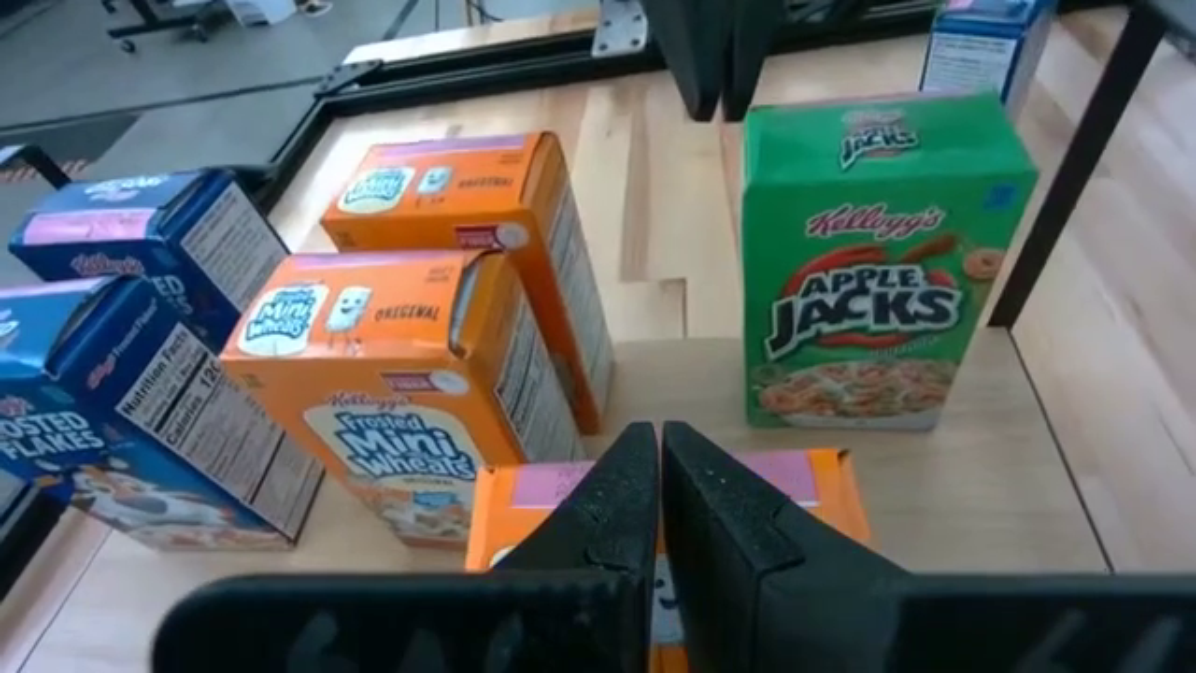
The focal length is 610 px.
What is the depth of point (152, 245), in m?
0.208
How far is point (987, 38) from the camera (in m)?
0.283
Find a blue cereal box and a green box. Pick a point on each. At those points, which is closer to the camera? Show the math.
Blue cereal box: at (135, 432), depth ≈ 18.9 cm
Green box: at (890, 180), depth ≈ 15.7 cm
Compare the depths: 15.7 < 18.9
Closer to the camera: green box
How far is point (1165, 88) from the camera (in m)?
0.416
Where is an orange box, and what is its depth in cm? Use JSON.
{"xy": [387, 356], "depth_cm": 14.5}
